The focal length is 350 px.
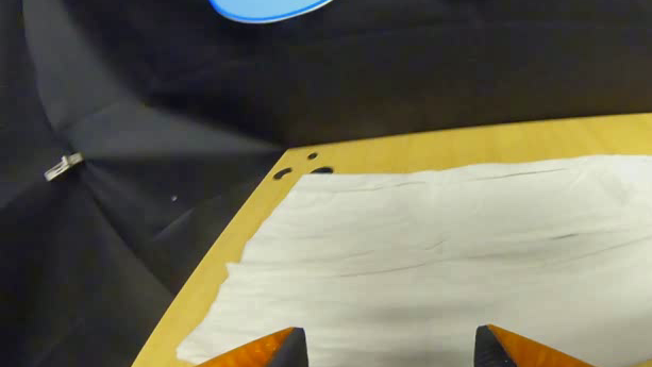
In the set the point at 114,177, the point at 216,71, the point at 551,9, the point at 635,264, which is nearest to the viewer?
the point at 635,264

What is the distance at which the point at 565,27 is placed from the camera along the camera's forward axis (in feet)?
1.286

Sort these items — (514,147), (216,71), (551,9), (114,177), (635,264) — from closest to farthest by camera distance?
1. (635,264)
2. (551,9)
3. (514,147)
4. (216,71)
5. (114,177)

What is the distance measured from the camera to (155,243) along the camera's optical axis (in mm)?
813

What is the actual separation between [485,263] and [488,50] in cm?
38.9

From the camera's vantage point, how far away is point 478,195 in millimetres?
474

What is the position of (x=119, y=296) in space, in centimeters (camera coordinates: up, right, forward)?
(-32.7, -55.8, 73.1)

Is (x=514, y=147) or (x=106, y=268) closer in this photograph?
(x=514, y=147)

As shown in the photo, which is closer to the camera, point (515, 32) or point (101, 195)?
point (515, 32)

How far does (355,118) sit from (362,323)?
0.478 metres

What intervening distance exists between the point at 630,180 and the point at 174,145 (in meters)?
0.930

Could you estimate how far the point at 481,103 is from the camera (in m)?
0.576

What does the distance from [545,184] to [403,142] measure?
333 millimetres

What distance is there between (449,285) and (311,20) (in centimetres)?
49.6

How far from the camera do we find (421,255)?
1.372 ft

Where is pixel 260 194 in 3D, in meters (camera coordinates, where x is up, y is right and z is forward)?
(-0.025, -0.140, 0.710)

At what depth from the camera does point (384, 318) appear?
0.351 meters

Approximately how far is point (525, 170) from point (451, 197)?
13.8 cm

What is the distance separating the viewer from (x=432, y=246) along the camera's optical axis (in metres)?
0.427

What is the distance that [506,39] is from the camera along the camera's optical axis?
449mm

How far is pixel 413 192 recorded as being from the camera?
0.536 metres

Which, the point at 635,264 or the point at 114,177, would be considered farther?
the point at 114,177

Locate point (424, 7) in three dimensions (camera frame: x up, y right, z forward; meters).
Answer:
(0.311, 0.141, 0.446)
